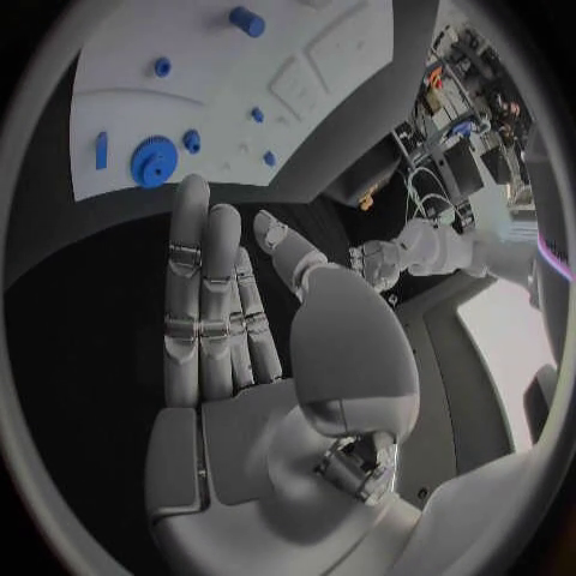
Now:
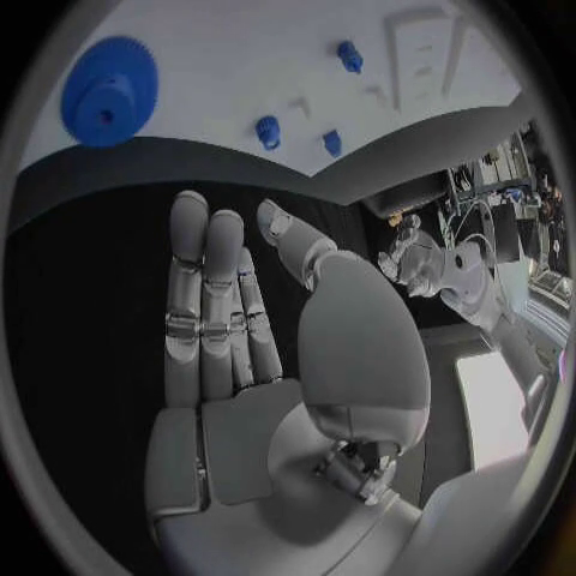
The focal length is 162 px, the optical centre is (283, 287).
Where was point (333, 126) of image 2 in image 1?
[266, 149]
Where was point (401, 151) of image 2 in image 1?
[330, 142]
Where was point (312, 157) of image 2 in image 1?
[262, 173]
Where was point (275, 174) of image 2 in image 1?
[241, 192]
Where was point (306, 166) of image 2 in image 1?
[260, 180]
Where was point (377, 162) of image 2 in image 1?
[315, 158]
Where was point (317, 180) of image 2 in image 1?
[274, 188]
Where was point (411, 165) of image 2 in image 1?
[346, 148]
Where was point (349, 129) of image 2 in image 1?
[278, 146]
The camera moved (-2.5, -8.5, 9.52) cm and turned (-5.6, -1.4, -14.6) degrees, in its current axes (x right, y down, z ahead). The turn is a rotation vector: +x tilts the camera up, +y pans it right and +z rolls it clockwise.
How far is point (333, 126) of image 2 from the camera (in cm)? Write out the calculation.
Match in image 1: (266, 149)
Lens distortion: too large to triangulate
Depth ≈ 14.6 cm
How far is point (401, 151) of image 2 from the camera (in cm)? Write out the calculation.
Match in image 1: (330, 142)
Lens distortion: too large to triangulate
Depth ≈ 23.3 cm
